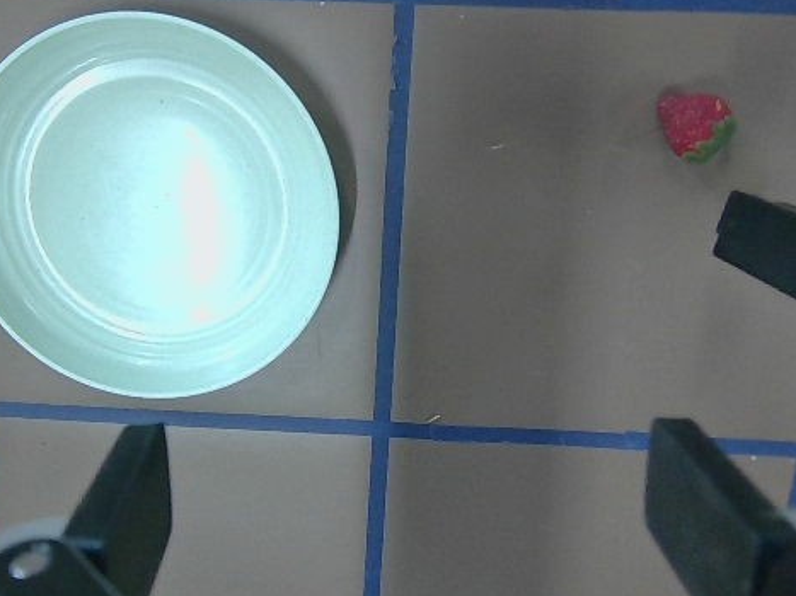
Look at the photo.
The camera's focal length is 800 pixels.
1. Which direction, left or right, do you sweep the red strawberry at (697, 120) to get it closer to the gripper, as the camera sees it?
Left
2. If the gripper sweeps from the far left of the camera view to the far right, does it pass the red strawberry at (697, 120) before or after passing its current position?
After
